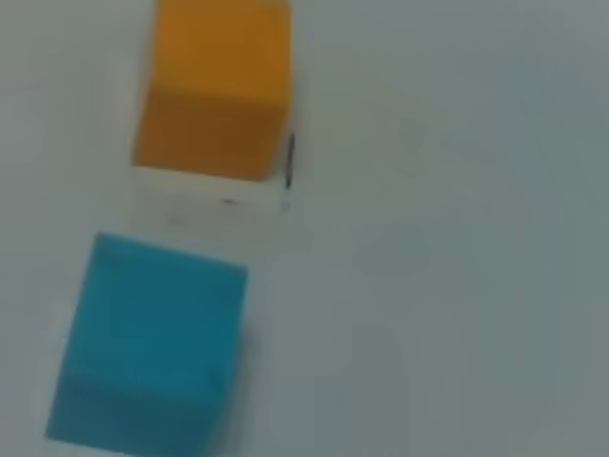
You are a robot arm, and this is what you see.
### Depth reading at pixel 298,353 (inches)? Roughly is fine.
16

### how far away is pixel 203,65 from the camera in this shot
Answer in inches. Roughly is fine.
16

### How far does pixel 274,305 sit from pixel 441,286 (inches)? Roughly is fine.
2

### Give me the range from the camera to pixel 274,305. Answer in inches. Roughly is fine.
17

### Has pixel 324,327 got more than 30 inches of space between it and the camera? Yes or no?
no

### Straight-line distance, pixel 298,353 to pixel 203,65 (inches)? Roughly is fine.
3

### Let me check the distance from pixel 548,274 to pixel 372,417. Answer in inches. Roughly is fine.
3

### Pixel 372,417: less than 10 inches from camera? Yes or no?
no

